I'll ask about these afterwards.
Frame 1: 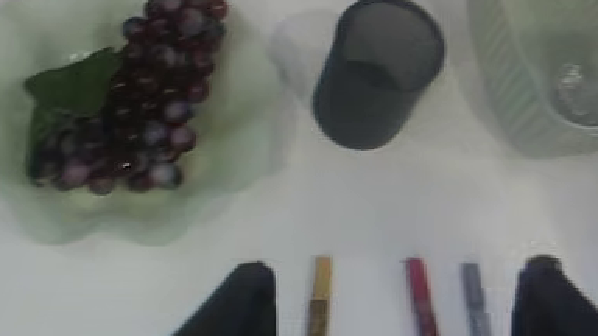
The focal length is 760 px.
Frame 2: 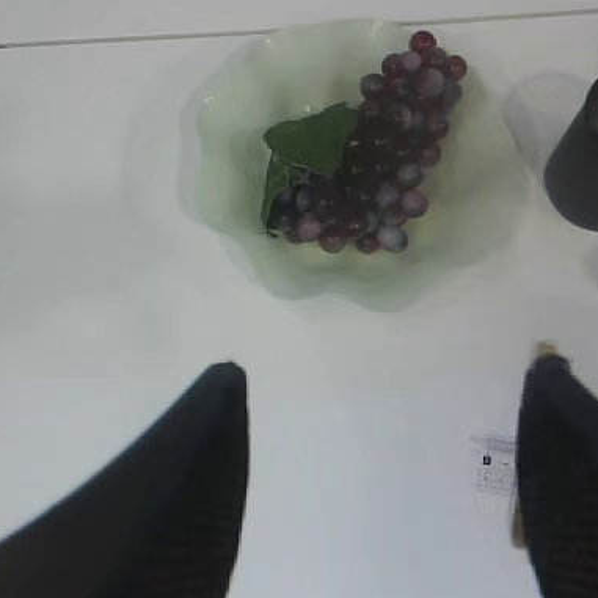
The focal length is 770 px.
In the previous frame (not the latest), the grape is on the left.
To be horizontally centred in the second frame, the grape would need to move left.
